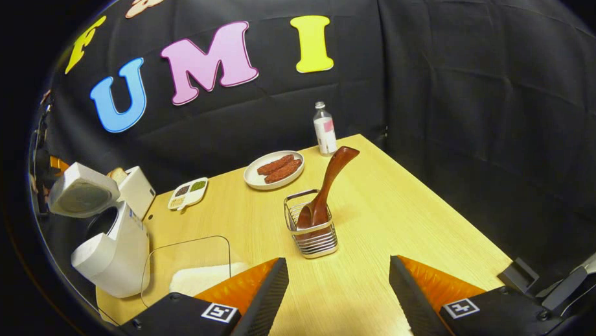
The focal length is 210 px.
Input: Let me know the depth of the spot at pixel (167, 217).
A) 148 mm
B) 583 mm
C) 74 mm
D) 293 mm
Output: B
Input: Tell me if the spot at pixel (470, 100) is farther away than the spot at pixel (429, 199).
A) Yes
B) No
Output: A
Input: Which is the far one, the spot at pixel (216, 253) or the spot at pixel (245, 114)?
A) the spot at pixel (216, 253)
B) the spot at pixel (245, 114)
Output: B
Input: How far does the spot at pixel (275, 71) lie from the point of view of this shot?
A) 3076 mm
B) 1510 mm
C) 6267 mm
D) 741 mm
Output: D
